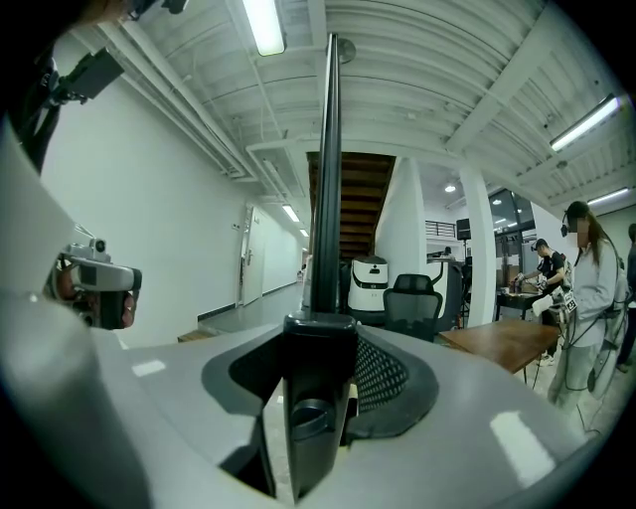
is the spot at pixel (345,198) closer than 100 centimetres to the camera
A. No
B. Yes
A

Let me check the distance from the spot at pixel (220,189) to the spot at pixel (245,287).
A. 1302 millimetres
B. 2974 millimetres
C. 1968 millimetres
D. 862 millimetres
C

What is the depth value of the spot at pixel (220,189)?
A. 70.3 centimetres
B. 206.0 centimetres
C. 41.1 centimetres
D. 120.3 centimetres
B

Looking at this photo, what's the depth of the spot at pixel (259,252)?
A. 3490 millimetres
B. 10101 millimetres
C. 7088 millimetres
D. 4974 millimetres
A

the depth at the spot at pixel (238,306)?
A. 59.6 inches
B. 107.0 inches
B

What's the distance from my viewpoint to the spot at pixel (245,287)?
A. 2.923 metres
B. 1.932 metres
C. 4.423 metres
A

